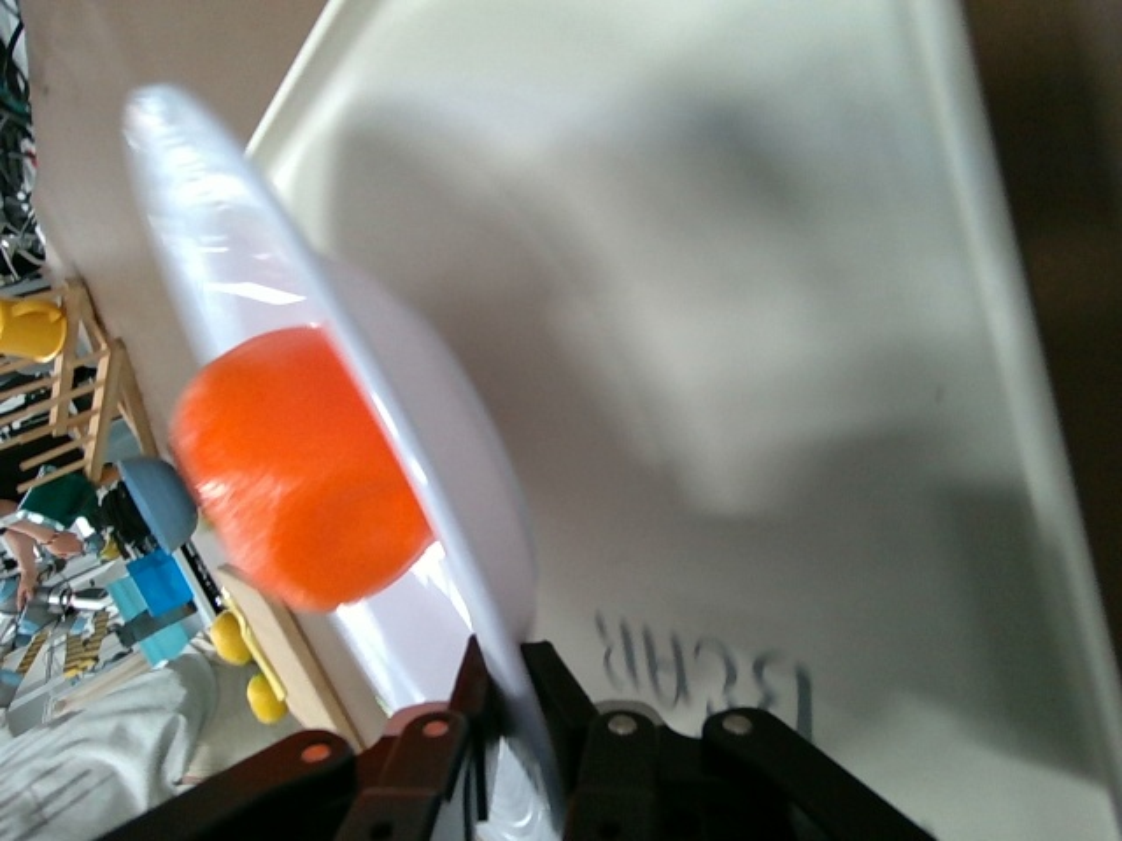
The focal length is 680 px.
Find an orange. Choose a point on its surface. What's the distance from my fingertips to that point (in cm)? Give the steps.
Where the fingertips would meet: pixel (520, 670), depth ≈ 16.4 cm
Orange: pixel (286, 456), depth ≈ 14.4 cm
Ahead = object depth - fingertip depth = 14.4 - 16.4 = -2.0 cm
Right of the fingertips ≈ -4.8 cm
Down from the fingertips ≈ -5.3 cm
Total distance = √(ahead² + right² + down²) = √((-2.0)² + (-4.8)² + (-5.3)²) = 7.4 cm
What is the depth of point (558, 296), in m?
0.17
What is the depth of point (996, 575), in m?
0.11
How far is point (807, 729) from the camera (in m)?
0.16
